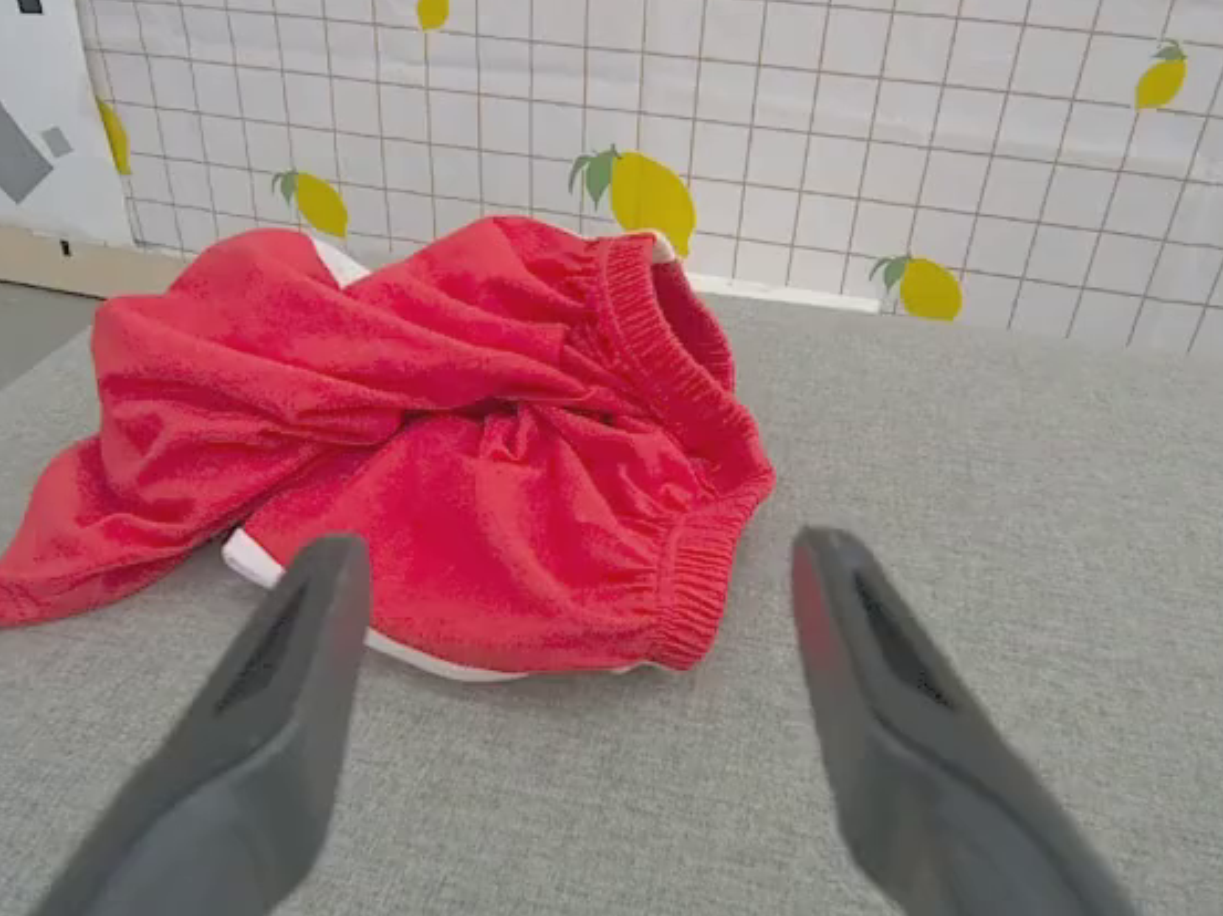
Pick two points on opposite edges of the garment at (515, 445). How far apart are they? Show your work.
Real size ≈ 18.9 cm
Opposite edges: (103, 408), (770, 468)
Apparent size = √((770 − 103)² + (468 − 408)²) = 670 px
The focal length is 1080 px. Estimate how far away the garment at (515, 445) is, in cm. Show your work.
Depth = focal length × real size / apparent size = 1080 × 18.9 / 670 = 30.5 cm
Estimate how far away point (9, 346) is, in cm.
114.5
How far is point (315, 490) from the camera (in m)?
0.296
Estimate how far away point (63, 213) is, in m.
1.160
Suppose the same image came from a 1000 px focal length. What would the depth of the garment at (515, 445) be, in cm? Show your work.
Depth = focal length × real size / apparent size = 1000 × 18.9 / 670 = 28.2 cm
